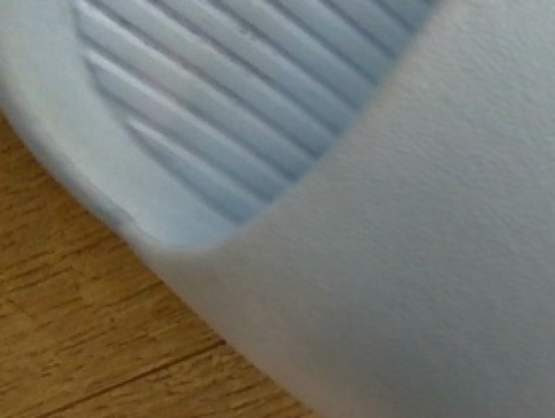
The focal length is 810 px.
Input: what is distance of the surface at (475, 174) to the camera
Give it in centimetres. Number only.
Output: 6
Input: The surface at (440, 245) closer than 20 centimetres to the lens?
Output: yes
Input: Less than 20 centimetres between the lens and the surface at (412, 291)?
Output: yes
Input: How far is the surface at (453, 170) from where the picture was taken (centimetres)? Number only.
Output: 6
